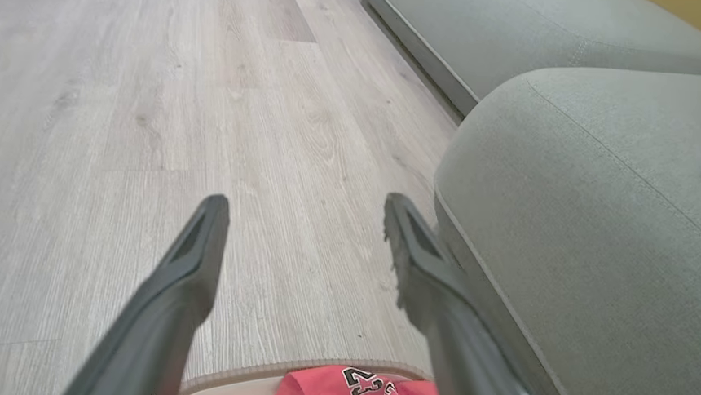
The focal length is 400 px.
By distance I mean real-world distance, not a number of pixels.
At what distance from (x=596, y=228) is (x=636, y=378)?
0.462 ft

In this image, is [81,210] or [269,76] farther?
[269,76]

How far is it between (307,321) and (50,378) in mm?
320

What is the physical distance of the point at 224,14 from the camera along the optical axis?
48.41 inches

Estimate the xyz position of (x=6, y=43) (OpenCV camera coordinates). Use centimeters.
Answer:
(-84.1, -37.2, 85.5)

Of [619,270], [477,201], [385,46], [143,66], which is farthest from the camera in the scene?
[385,46]

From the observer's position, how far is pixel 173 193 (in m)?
0.679

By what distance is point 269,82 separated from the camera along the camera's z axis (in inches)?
39.44

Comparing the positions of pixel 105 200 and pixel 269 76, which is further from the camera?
pixel 269 76

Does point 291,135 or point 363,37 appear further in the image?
point 363,37

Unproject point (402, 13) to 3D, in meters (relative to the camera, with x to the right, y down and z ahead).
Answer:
(0.167, -0.596, 1.253)

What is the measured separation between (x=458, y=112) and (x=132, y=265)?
0.893 m

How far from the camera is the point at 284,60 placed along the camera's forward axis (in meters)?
1.102

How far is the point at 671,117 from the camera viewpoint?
47.2 cm

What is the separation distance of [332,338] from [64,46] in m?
0.957

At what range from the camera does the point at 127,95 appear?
829 millimetres

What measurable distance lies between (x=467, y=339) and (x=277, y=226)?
0.632 m

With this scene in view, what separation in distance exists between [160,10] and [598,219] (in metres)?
1.275

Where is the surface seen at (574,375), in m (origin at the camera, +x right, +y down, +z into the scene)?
(0.235, 0.187, 0.453)

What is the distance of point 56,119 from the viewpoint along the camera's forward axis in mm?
728

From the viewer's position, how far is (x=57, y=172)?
2.120 feet

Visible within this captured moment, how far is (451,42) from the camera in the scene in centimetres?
103.0

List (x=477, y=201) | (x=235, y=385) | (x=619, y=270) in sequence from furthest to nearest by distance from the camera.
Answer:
(x=477, y=201) → (x=619, y=270) → (x=235, y=385)
